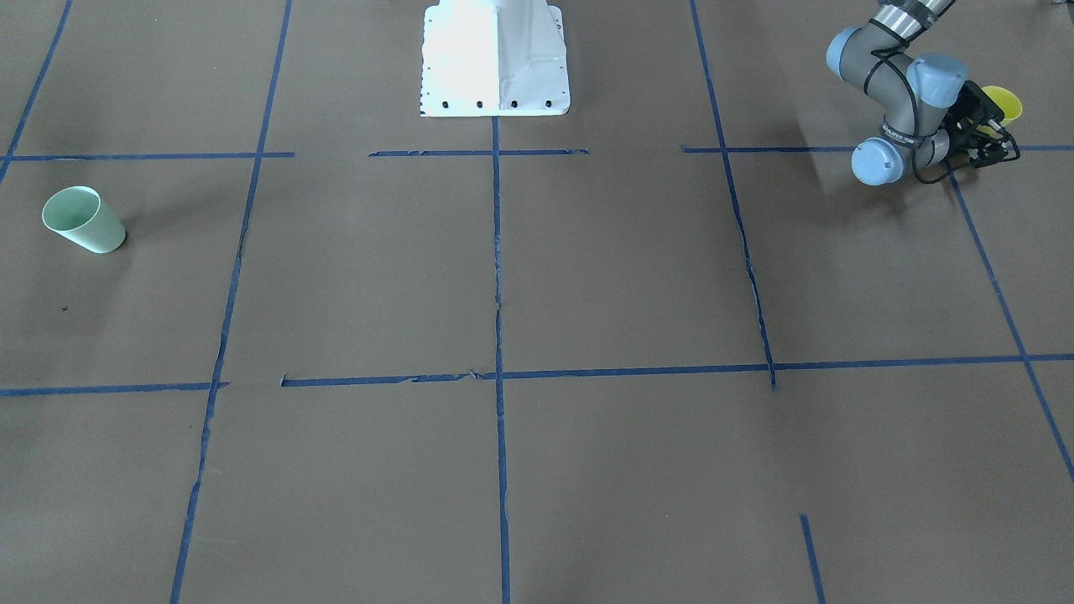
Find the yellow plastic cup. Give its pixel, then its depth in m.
(1012, 106), 0.999 m
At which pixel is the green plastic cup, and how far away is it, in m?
(79, 213), 0.869 m
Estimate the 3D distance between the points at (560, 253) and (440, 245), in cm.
19.0
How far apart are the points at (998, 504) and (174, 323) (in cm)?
118.1
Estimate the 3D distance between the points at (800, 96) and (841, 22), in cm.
24.3
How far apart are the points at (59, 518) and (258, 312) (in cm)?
34.5
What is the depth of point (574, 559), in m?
0.742
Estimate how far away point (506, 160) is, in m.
0.988
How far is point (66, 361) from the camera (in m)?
0.816
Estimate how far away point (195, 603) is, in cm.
70.4
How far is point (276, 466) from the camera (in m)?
0.773
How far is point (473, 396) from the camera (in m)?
0.821
